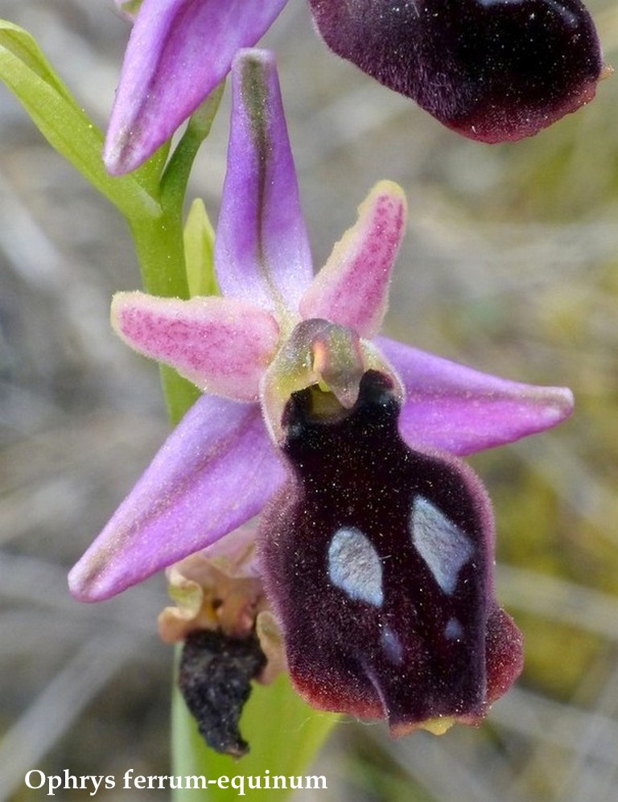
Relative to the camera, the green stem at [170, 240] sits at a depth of 7 cm.
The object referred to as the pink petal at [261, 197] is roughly 1 cm long.
